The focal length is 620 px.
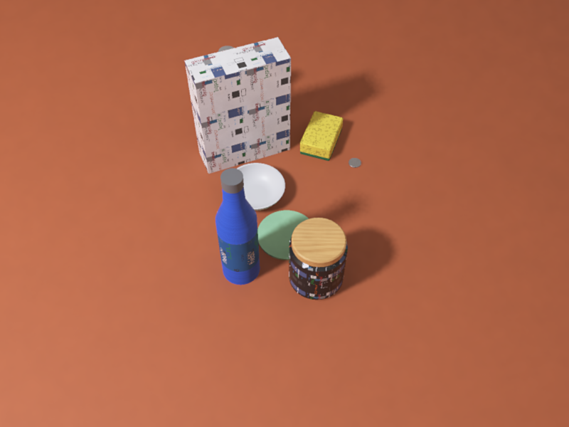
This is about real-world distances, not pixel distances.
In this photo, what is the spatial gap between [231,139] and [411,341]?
0.451 metres

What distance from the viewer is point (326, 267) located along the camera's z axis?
89.1 cm

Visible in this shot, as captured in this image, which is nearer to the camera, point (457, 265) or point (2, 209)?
point (457, 265)

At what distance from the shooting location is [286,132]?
1.112 meters

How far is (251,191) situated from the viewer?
42.87 inches

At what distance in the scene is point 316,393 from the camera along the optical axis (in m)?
0.876

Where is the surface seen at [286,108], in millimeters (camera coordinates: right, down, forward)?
(3, -181, 1065)

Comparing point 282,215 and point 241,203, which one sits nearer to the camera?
point 241,203

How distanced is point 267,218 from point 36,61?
642mm

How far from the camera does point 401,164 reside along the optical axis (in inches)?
44.64

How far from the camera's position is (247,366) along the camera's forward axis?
0.900 metres

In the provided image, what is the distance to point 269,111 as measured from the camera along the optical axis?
3.462ft

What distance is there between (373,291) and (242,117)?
361 mm

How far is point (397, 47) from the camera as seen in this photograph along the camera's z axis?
1.333 meters

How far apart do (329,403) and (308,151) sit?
1.528 ft

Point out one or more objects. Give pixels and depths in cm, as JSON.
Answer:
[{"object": "coaster", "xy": [279, 233], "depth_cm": 103.6}, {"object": "sponge", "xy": [321, 136], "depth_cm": 113.2}, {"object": "bowl", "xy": [262, 185], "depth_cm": 109.8}, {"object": "bottle", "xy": [237, 230], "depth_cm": 86.6}]

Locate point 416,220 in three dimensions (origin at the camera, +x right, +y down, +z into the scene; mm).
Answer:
(226, 12, 1058)

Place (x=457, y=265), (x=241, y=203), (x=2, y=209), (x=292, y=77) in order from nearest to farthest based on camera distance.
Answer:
(x=241, y=203) → (x=457, y=265) → (x=2, y=209) → (x=292, y=77)
